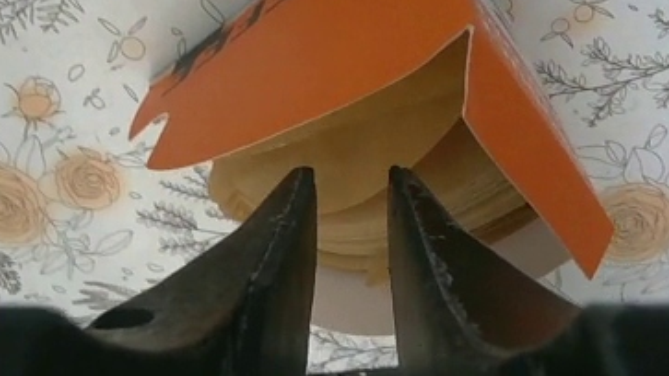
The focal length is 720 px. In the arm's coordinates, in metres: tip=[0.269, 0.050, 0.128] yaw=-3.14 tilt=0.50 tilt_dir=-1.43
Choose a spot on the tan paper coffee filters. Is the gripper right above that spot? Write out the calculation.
Tan paper coffee filters: pixel (382, 137)
Where the gripper would land: (355, 142)
Offset right in the image: about 0.006 m
Offset up in the image: about 0.002 m
Image right, in the arm's axes = (cos(yaw), sin(yaw)) = (cos(-3.14), sin(-3.14)) = (-1.000, -0.002)
Image up, in the arm's axes = (-sin(yaw), cos(yaw)) = (0.002, -1.000)
Move = offset right * image right + offset up * image up = 0.006 * (-1.000, -0.002) + 0.002 * (0.002, -1.000) = (-0.006, -0.002) m
Target = tip + move = (0.269, 0.050) + (-0.006, -0.002) = (0.263, 0.048) m
Distance to move = sqrt((-0.006)^2 + (-0.002)^2) = 0.006 m
Lined up (within 0.02 m)? 0.006 < 0.02, so yes
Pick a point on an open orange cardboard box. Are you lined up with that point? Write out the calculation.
Open orange cardboard box: pixel (312, 6)
Where the gripper would land: (355, 142)
Offset right in the image: about -0.014 m
Offset up in the image: about 0.025 m
Image right, in the arm's axes = (cos(yaw), sin(yaw)) = (cos(-3.14), sin(-3.14)) = (-1.000, -0.002)
Image up, in the arm's axes = (-sin(yaw), cos(yaw)) = (0.002, -1.000)
Move = offset right * image right + offset up * image up = -0.014 * (-1.000, -0.002) + 0.025 * (0.002, -1.000) = (0.014, -0.025) m
Target = tip + move = (0.269, 0.050) + (0.014, -0.025) = (0.283, 0.025) m
Distance to move = sqrt(0.014^2 + (-0.025)^2) = 0.029 m
Lined up (within 0.02 m)? 0.029 >= 0.02, so no
